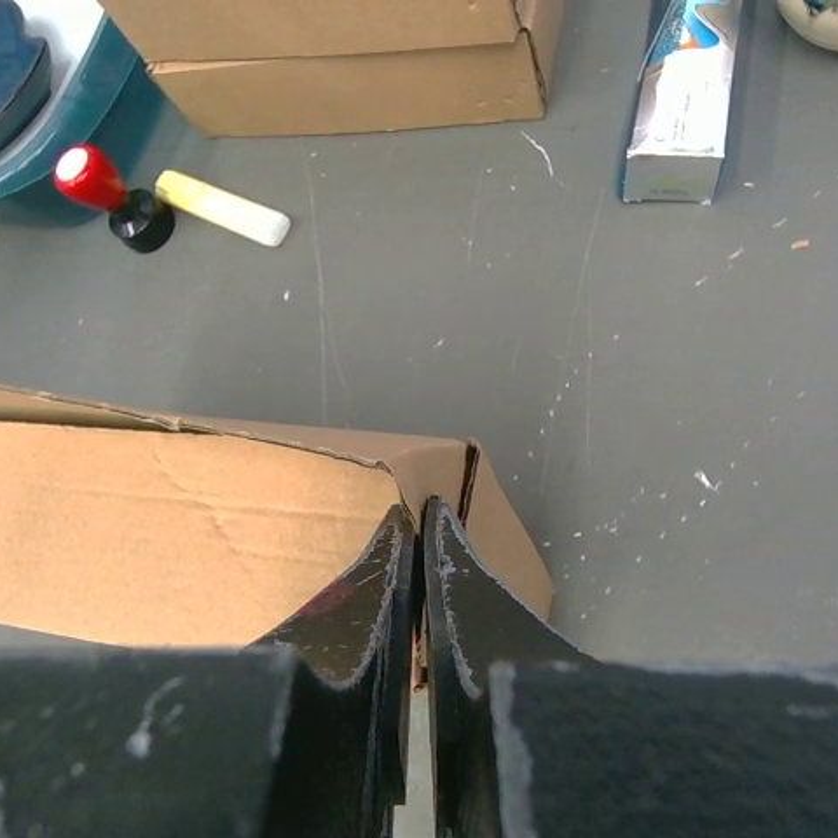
### Which direction of camera yaw, left or right, would bring the box @ (259, 68) closer to the middle of the image?
1) left 2) right
1

### Right or left: which direction should I push the mug to close its gap with the photo's centre line?
1) left 2) right
1

